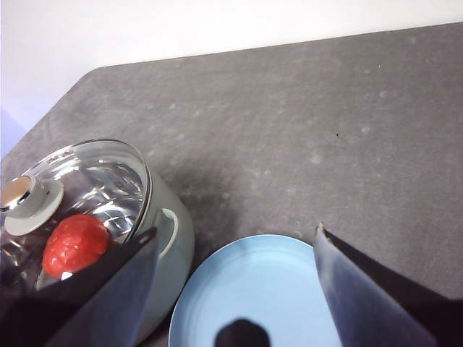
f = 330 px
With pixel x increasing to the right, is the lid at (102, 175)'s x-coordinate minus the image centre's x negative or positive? negative
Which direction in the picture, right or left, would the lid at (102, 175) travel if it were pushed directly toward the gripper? right
